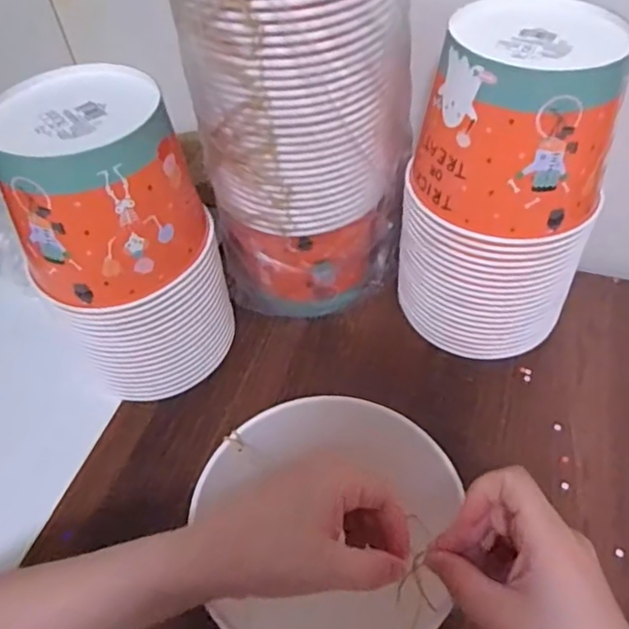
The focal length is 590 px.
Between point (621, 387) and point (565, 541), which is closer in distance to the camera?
point (565, 541)

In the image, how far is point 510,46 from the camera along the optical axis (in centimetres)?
43.0

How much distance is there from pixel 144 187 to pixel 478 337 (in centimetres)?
33.3

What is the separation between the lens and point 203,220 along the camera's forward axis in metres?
0.521

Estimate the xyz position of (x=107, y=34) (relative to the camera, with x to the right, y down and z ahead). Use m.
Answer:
(-0.234, -0.316, 0.655)

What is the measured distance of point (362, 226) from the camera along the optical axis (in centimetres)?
53.9

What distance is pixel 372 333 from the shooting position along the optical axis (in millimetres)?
615

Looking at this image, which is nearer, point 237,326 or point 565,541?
point 565,541

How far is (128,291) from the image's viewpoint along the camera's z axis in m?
0.466

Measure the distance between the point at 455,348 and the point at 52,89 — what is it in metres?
0.422

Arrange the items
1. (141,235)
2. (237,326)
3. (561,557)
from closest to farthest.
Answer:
(561,557)
(141,235)
(237,326)

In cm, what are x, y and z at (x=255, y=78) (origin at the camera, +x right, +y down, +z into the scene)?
(-4.2, -16.5, 41.0)

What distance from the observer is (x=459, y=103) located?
1.404 feet

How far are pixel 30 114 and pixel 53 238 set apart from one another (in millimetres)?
96

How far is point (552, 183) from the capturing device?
0.437 metres

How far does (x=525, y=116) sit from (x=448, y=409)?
274mm

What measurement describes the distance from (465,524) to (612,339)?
0.363 m

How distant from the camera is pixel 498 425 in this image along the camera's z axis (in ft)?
1.779

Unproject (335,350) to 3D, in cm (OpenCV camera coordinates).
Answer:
(2.2, 3.7, 60.9)

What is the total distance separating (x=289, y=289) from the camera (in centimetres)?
59.7

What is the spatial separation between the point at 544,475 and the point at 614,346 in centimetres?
16.8

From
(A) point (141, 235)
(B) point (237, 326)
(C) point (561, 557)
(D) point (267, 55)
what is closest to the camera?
(C) point (561, 557)

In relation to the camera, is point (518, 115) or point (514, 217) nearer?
point (518, 115)
